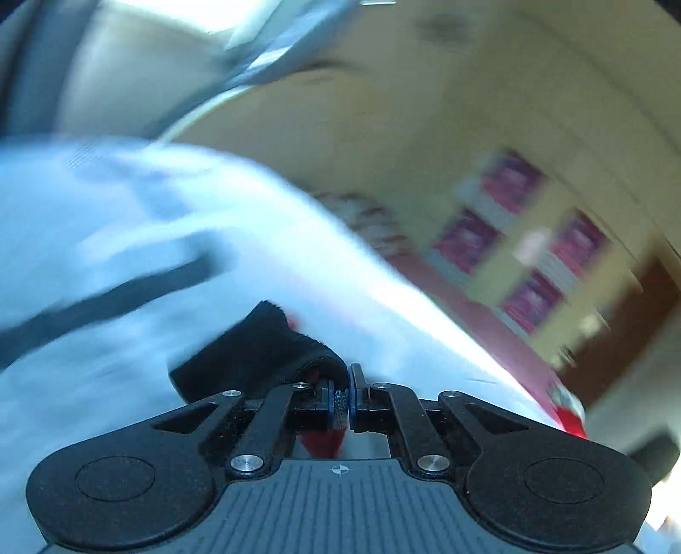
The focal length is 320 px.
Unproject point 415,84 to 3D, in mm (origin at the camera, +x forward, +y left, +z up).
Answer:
(1574, -458, 1275)

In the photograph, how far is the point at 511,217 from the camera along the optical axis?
2.279m

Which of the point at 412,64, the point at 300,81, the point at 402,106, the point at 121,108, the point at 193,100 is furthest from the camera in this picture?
the point at 402,106

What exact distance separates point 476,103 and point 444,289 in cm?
166.5

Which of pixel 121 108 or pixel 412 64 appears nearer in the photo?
pixel 121 108

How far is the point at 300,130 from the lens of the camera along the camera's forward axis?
1.026m

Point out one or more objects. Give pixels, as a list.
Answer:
- garment [179,256]

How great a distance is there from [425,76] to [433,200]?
43.58 inches

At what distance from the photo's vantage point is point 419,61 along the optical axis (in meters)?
1.387

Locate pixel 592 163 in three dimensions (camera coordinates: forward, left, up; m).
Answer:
(1.841, -2.097, 1.101)

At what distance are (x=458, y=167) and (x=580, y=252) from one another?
4.196 feet

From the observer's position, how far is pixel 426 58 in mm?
1414

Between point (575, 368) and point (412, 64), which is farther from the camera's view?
point (575, 368)

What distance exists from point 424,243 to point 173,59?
237.9 centimetres

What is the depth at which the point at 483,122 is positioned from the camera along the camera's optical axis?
2151 mm

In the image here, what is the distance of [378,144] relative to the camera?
1715mm

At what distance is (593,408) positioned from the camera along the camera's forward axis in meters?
2.694

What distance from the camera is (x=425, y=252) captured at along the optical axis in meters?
2.639
